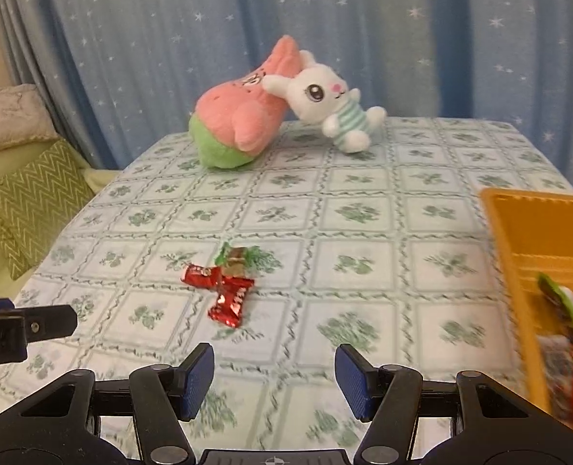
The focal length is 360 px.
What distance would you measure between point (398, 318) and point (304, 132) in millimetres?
470

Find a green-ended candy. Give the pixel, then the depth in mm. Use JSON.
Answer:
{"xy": [238, 257], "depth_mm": 372}

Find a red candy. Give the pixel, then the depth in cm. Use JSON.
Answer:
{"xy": [200, 275], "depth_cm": 35.3}

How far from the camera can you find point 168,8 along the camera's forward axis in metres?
0.809

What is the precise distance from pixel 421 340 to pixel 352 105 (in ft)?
1.288

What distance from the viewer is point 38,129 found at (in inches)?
42.34

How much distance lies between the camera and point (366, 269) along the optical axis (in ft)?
1.136

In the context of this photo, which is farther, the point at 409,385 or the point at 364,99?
the point at 364,99

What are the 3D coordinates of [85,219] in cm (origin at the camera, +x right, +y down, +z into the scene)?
(-32.3, -2.8, 52.0)

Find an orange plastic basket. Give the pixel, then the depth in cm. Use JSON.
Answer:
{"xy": [565, 231], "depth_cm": 30.0}

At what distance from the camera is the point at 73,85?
1126mm

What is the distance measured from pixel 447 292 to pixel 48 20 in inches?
59.09

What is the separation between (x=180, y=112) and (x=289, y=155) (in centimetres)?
58.6

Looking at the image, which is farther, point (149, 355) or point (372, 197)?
point (372, 197)

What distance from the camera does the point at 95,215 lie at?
0.522 m

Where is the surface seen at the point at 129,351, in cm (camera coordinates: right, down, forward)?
(-14.6, 10.9, 30.0)

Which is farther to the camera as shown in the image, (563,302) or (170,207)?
(170,207)

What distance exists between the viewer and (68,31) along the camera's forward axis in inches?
38.75

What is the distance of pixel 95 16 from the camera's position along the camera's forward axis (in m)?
0.931

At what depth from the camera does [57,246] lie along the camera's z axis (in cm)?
46.9
